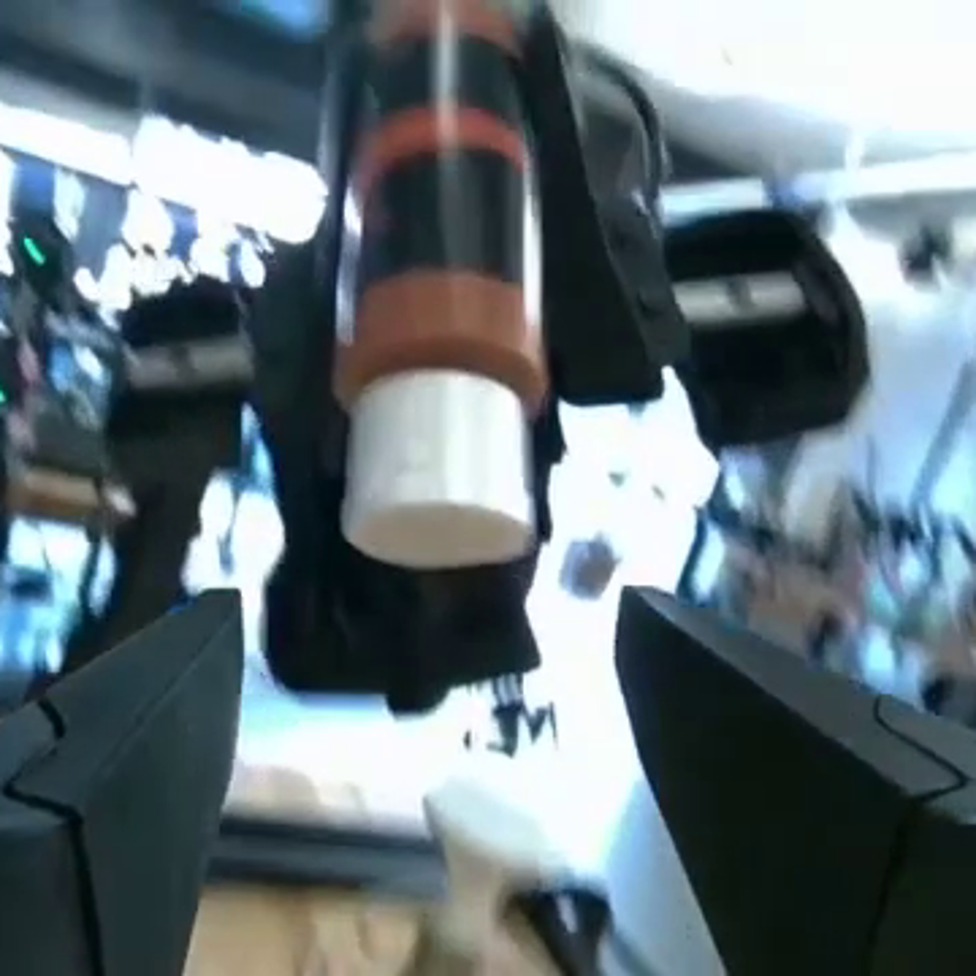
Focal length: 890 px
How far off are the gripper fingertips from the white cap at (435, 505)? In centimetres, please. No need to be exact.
2 cm.
